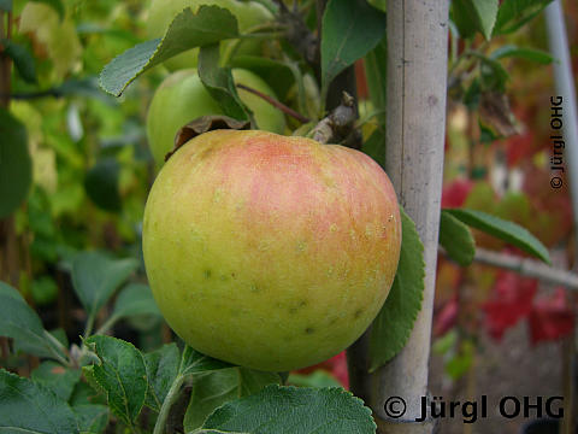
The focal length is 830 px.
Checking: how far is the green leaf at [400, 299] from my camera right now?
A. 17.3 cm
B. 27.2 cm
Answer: B
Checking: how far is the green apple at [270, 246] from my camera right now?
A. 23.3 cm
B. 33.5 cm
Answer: A
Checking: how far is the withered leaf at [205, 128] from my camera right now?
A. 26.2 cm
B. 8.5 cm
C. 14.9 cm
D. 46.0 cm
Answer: A
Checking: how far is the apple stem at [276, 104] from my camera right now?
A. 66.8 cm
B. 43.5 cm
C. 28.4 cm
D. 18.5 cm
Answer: C
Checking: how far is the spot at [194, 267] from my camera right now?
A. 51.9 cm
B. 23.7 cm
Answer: B
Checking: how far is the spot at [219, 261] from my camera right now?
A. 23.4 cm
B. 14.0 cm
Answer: A
